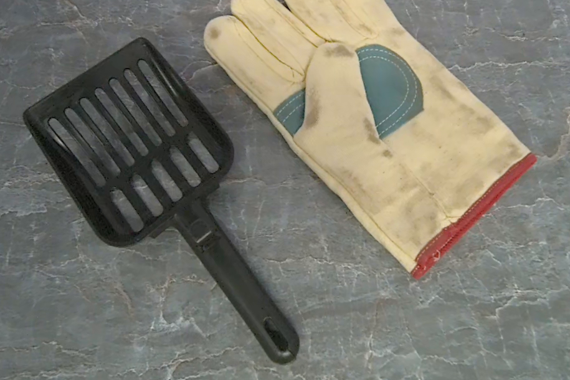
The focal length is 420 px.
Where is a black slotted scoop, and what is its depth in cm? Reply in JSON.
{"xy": [137, 147], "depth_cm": 30.8}
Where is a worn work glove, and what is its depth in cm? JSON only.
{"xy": [420, 158], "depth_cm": 30.6}
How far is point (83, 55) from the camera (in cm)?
33.6
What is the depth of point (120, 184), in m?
0.30
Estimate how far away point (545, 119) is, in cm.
33.3
